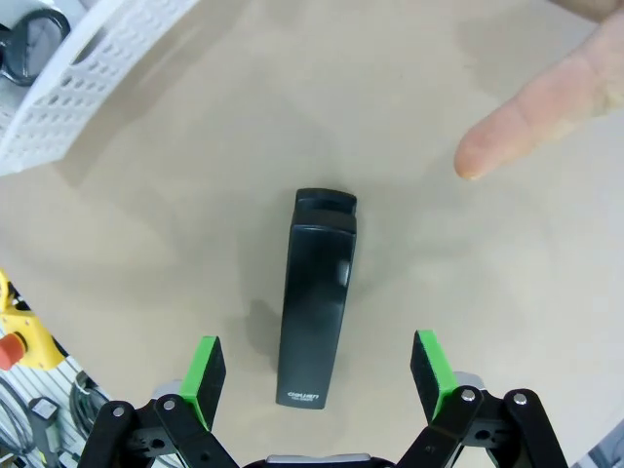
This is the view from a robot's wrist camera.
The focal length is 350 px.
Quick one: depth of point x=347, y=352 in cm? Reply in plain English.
21.2 cm, roughly.
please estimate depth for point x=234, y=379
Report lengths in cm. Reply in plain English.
It's roughly 21.9 cm from the lens.
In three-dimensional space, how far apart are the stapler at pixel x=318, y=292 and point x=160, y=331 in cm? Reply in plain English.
My estimate is 12.6 cm.
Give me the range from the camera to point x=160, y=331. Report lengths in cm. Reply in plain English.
The camera is 21.3 cm from point x=160, y=331.
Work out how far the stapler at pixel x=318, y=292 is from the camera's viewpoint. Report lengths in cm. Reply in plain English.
Estimated at 15.1 cm.
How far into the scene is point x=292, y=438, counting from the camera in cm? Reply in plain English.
Estimated at 23.0 cm.
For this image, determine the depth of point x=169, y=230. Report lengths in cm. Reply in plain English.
Depth: 19.8 cm.
